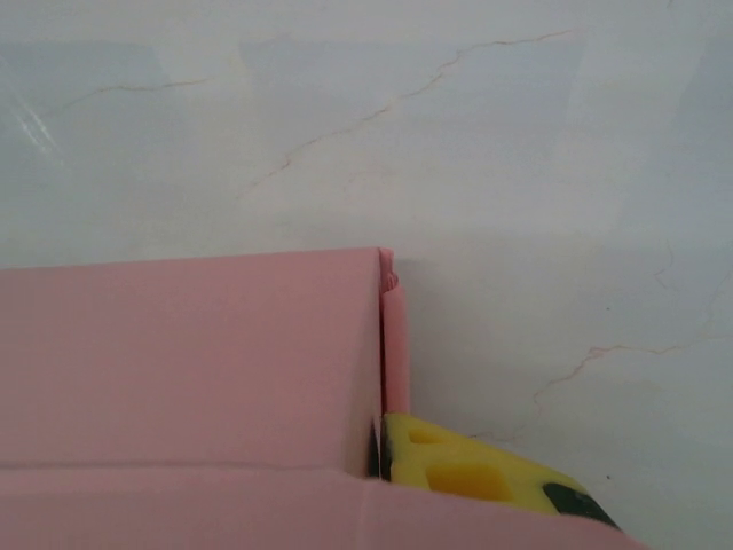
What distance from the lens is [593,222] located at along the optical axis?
0.619ft

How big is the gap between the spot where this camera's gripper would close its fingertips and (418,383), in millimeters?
64

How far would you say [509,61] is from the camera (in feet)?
0.874

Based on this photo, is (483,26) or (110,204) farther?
(483,26)

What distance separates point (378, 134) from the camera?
0.236 metres

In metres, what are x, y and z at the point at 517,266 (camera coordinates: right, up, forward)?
(0.061, 0.003, 0.179)

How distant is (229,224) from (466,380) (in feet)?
0.416

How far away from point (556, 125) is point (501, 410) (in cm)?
15.5

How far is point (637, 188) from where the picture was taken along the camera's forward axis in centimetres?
19.8

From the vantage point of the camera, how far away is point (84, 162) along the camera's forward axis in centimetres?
24.7

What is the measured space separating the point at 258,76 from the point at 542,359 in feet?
0.780

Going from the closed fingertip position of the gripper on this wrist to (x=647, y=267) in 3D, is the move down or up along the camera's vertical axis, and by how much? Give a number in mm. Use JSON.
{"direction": "up", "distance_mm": 37}

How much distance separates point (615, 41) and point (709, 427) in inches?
9.15

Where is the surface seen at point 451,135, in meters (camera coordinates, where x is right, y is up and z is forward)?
(0.045, 0.072, 0.231)

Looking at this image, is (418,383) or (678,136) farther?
(678,136)

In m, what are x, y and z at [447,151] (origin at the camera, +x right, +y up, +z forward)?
(0.041, 0.061, 0.223)

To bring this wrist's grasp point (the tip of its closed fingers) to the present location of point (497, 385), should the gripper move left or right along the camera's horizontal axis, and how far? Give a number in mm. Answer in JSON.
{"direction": "right", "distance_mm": 44}

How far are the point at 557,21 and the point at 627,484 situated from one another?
279mm

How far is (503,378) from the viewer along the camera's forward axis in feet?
0.502

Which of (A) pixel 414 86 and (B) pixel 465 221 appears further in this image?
(A) pixel 414 86

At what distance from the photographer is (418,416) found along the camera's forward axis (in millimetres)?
148

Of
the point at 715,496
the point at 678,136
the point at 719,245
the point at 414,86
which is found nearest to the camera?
the point at 715,496

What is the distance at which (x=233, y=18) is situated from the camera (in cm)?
33.3

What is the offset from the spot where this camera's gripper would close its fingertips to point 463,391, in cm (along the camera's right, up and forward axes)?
(3.2, -0.6, 5.8)

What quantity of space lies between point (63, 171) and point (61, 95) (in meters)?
0.084

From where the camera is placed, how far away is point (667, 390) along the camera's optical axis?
5.72 inches

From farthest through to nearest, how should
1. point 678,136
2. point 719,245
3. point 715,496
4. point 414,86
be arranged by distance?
1. point 414,86
2. point 678,136
3. point 719,245
4. point 715,496
